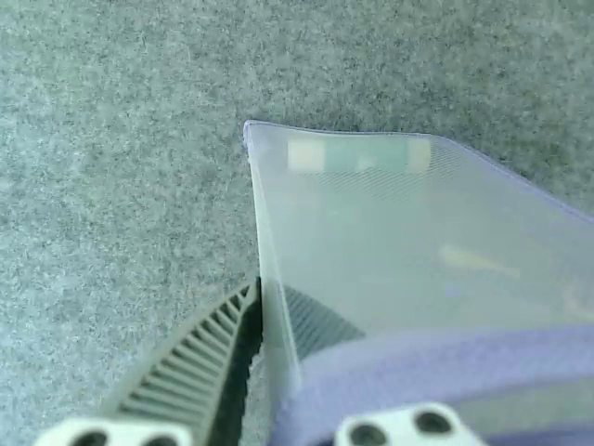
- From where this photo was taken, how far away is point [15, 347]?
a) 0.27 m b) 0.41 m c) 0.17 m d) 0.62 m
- a
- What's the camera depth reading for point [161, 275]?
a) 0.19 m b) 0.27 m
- b
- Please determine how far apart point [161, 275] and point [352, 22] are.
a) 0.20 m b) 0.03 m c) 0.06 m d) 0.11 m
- a
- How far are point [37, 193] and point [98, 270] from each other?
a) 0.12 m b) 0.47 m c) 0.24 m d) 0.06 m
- d
